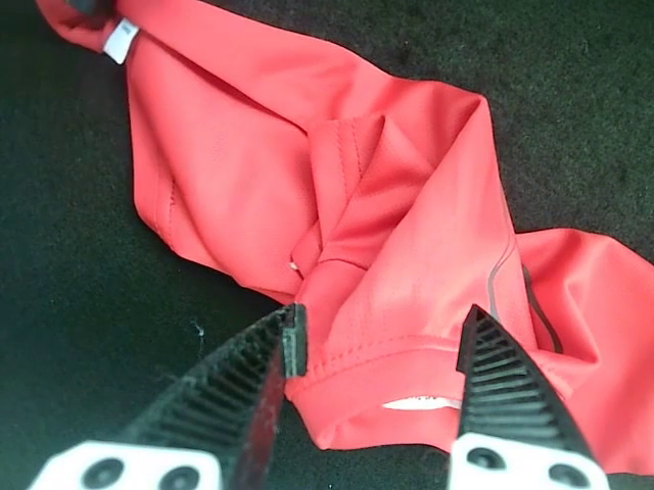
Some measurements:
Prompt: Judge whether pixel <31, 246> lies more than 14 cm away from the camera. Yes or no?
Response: Yes

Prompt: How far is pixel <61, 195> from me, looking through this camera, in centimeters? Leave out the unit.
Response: 20.3

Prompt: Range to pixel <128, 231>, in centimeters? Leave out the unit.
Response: 20.6

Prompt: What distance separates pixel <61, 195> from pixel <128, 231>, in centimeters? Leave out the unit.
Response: 3.2

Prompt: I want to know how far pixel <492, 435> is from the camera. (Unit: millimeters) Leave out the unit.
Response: 82

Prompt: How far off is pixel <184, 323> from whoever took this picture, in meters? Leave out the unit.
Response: 0.211

